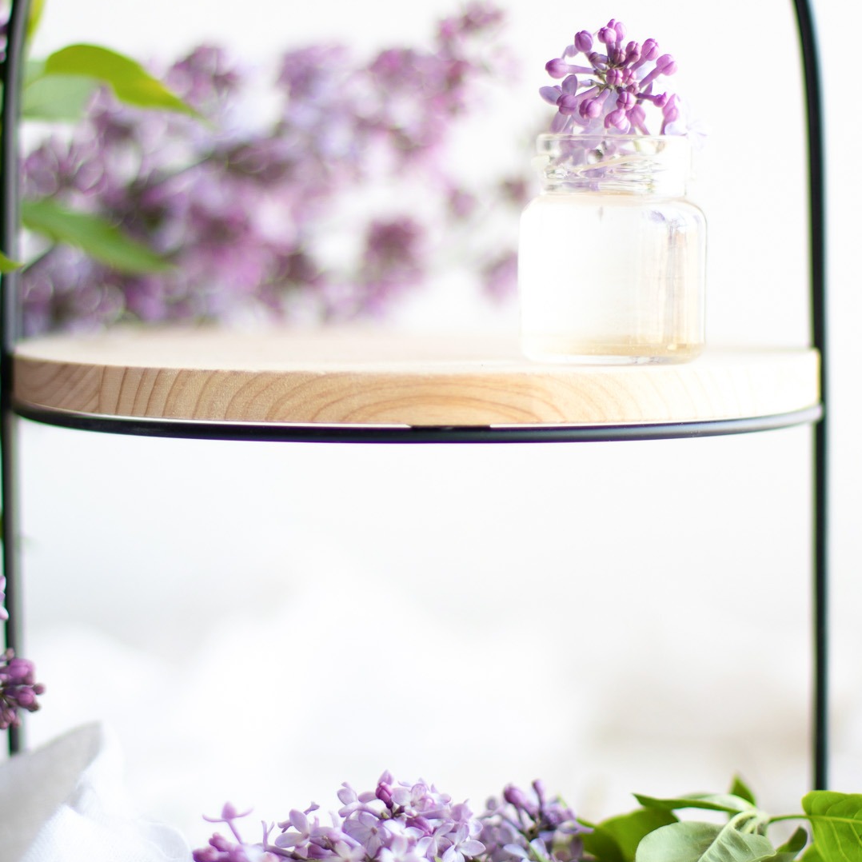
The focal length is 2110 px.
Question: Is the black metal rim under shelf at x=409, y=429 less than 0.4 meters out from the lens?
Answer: No

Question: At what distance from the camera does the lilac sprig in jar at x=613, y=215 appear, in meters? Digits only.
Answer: 0.611

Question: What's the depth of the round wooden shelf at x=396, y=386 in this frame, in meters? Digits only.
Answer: 0.572

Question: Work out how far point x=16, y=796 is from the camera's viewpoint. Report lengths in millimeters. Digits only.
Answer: 641

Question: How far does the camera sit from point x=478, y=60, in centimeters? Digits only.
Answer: 85.5

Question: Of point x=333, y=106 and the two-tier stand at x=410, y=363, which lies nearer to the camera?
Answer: two-tier stand at x=410, y=363

